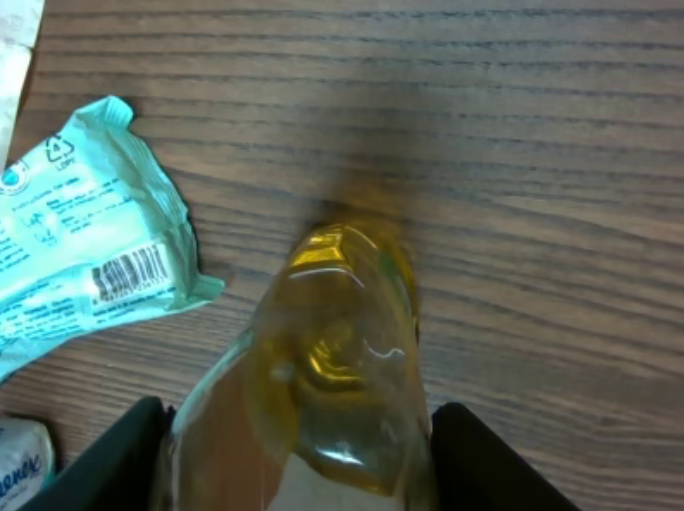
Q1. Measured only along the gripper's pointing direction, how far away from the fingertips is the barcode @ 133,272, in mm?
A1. 91 millimeters

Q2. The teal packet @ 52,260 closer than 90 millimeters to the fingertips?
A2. No

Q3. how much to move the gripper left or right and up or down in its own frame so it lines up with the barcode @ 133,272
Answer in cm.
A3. Left: 6.2 centimeters, then down: 2.1 centimeters

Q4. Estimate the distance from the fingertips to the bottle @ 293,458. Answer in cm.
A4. 1.4 centimeters

